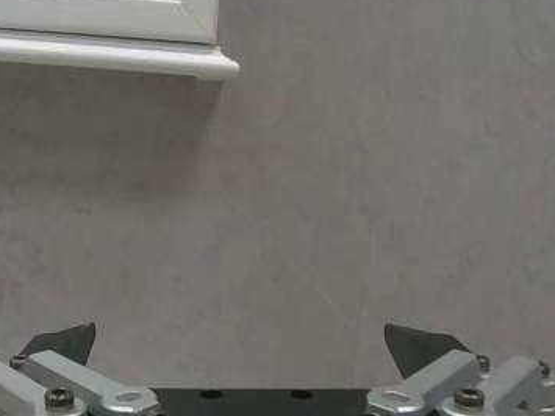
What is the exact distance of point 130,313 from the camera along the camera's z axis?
0.61 metres

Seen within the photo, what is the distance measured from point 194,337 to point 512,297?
0.33 meters

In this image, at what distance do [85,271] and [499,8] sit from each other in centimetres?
47.3

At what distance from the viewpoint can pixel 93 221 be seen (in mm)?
582

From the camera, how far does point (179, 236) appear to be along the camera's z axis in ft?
1.97

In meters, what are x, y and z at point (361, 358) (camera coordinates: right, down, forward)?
(0.087, 0.157, 0.655)

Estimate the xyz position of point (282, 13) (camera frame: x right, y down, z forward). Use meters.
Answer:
(0.004, -0.182, 0.570)

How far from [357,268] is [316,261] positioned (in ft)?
0.14

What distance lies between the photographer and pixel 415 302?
65.1 cm

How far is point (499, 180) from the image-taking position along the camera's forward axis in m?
0.64

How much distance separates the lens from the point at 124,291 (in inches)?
23.68

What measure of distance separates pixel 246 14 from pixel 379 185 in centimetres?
21.0

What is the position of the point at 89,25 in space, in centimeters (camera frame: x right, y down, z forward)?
(-13.6, -13.3, 43.2)

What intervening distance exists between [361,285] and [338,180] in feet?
0.37

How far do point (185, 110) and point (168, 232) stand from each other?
4.73 inches

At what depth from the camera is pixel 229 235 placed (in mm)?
607

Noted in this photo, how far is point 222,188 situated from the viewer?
0.60 metres

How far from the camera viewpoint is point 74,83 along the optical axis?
0.55 meters
